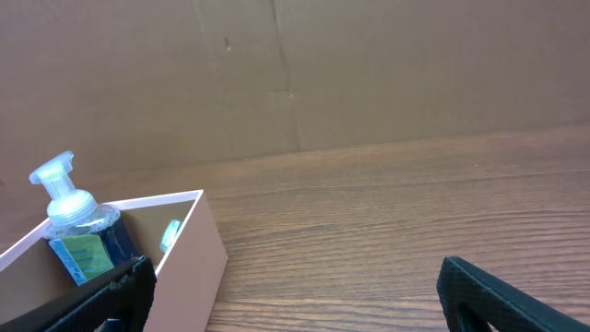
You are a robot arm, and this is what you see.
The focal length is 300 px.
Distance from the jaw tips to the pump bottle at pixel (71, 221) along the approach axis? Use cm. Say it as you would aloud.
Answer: Eighteen centimetres
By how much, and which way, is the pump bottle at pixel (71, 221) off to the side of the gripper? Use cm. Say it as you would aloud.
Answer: Left: twenty-three centimetres
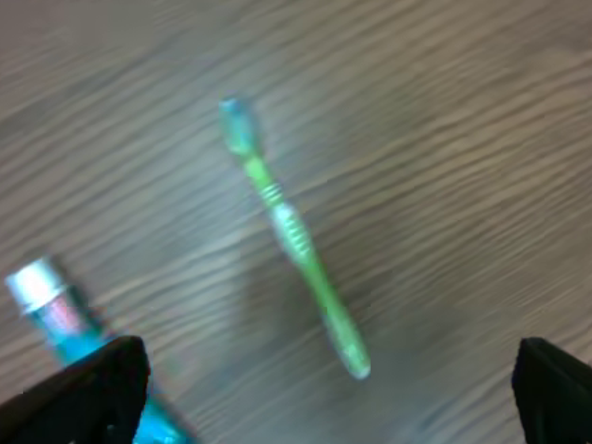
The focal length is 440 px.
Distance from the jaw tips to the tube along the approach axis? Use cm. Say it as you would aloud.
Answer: Twelve centimetres
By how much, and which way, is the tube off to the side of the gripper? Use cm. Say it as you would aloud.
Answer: Left: fourteen centimetres
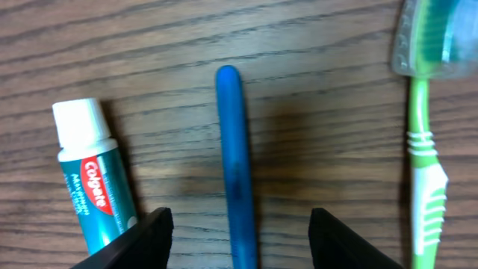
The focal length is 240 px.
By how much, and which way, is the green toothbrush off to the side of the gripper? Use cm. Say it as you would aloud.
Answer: Right: seven centimetres
